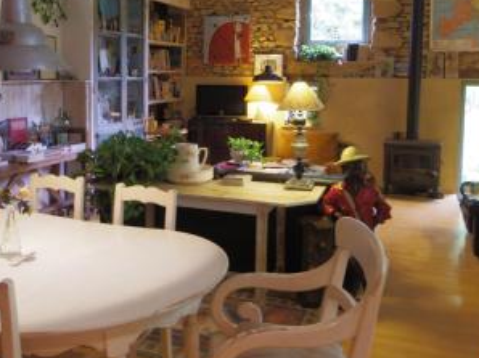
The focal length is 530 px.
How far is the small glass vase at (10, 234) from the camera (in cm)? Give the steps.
Endpoints: (7, 204), (11, 258)
Physical size ≈ 20.9 cm
Apparent size = √((11 - 7)² + (258 - 204)²) = 54 px
Distance = focal length · physical size / apparent size = 530 · 20.9 / 54 = 205.1 cm
